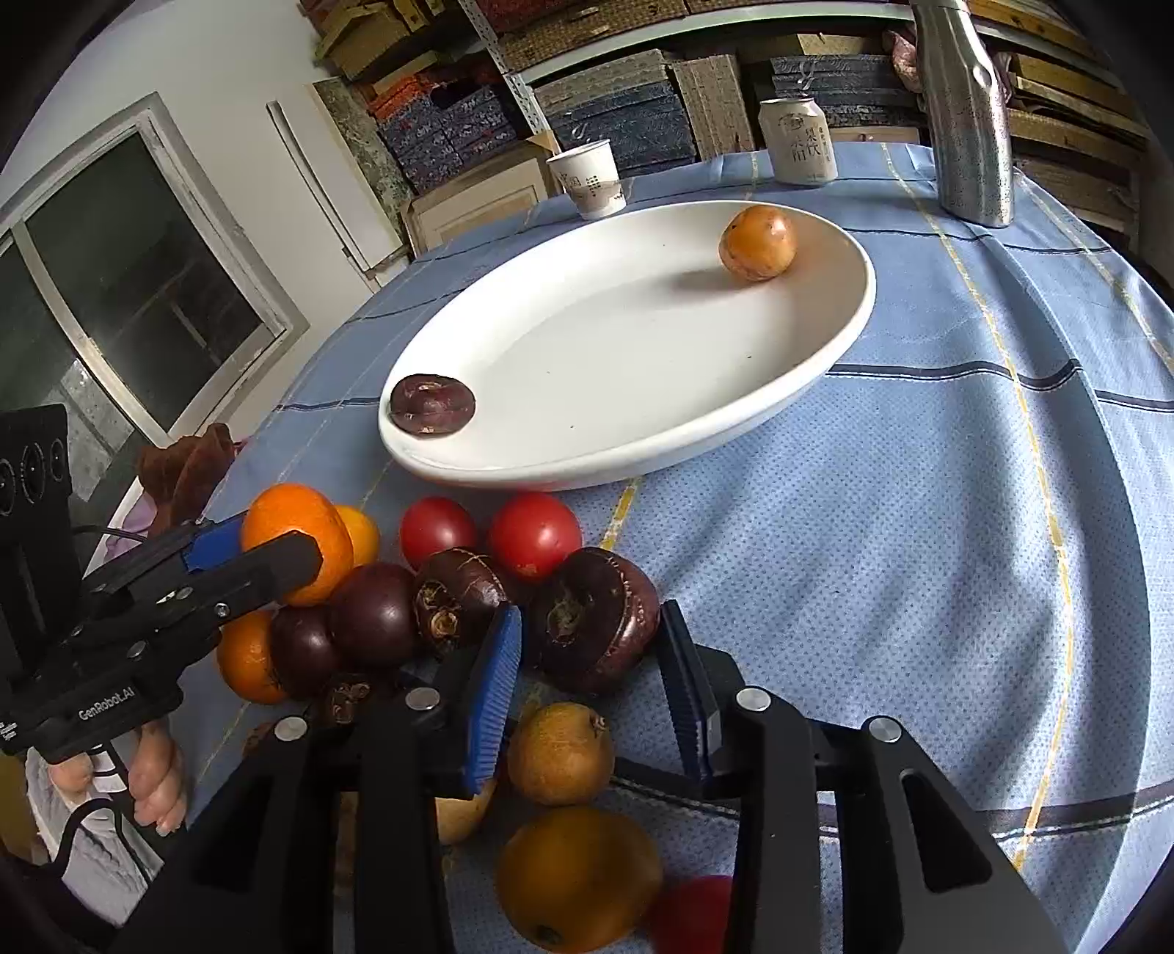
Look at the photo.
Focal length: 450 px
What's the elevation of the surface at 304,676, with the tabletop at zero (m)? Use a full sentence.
Measured up from the tabletop, the surface at 304,676 is at 0.023 m.
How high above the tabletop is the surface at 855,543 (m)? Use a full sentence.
Relative to the tabletop, the height of the surface at 855,543 is 0.000 m.
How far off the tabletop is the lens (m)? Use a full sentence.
The camera is 0.121 m above the tabletop.
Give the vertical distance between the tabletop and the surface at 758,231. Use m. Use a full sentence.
Relative to the tabletop, the height of the surface at 758,231 is 0.038 m.
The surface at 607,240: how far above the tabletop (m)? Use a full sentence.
The surface at 607,240 is 0.023 m above the tabletop.
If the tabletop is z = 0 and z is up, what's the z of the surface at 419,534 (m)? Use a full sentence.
Measured up from the tabletop, the surface at 419,534 is at 0.023 m.
